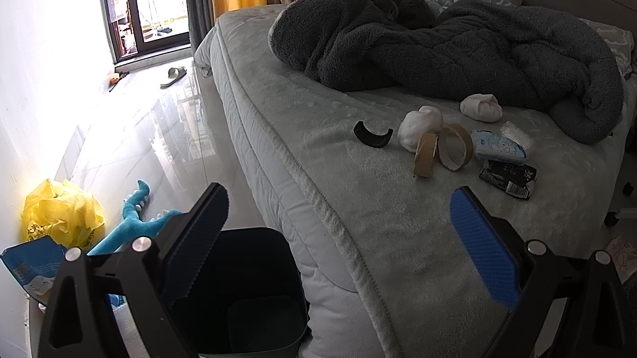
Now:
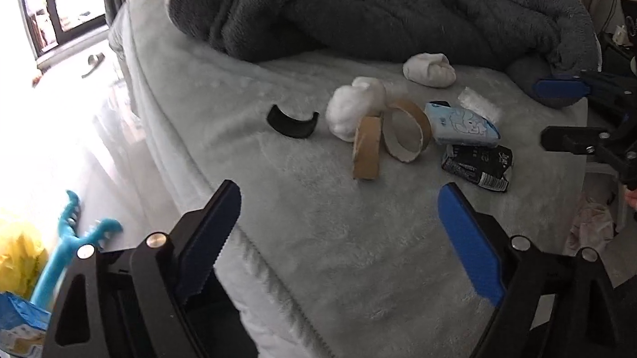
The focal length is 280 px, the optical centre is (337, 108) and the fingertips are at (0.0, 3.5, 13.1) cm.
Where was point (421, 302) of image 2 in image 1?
[450, 265]
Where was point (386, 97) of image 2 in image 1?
[442, 122]
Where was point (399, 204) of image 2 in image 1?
[444, 196]
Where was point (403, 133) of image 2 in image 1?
[453, 151]
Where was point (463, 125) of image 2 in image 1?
[497, 145]
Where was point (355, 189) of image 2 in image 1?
[414, 183]
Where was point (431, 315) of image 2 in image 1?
[456, 276]
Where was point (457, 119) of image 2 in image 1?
[493, 141]
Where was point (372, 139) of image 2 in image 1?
[429, 146]
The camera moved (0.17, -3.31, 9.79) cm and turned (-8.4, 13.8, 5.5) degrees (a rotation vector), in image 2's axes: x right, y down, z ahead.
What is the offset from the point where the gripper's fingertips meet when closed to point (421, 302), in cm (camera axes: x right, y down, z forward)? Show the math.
Same point in image 1: (450, 265)
Lens distortion: too large to triangulate
Depth by eye: about 15.3 cm
Right of the camera: about 5.8 cm
Down from the camera: about 13.5 cm
From the fingertips = (right, down, depth) - fingertips = (5.8, 13.5, 15.3) - (0.0, 3.5, 13.1) = (5.8, 10.0, 2.2) cm
Between the fingers? no
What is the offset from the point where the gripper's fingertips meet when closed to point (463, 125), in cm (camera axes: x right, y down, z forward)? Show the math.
Same point in image 1: (497, 145)
Lens distortion: too large to triangulate
Depth by eye: about 24.5 cm
Right of the camera: about 11.9 cm
Down from the camera: about 1.5 cm
From the fingertips = (right, down, depth) - fingertips = (11.9, 1.5, 24.5) - (0.0, 3.5, 13.1) = (11.9, -2.0, 11.4) cm
Between the fingers? no
